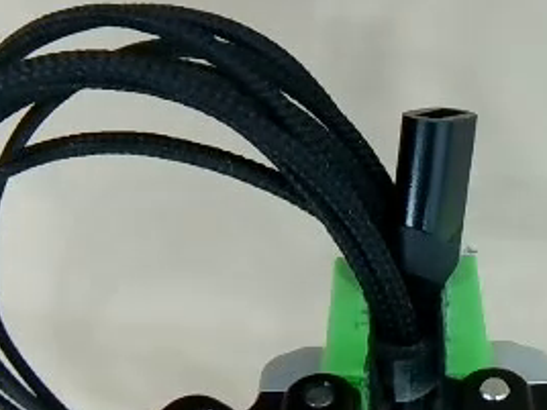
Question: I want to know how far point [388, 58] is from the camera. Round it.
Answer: Approx. 10 in

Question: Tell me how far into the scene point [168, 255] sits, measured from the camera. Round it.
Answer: Approx. 13 in

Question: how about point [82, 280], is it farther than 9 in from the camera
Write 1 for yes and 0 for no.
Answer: 1

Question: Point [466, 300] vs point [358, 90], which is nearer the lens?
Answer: Point [466, 300]

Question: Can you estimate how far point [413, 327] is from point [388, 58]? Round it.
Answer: Approx. 6 in

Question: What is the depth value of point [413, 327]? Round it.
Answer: Approx. 5 in

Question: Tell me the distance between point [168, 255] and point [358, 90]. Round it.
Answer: Approx. 4 in

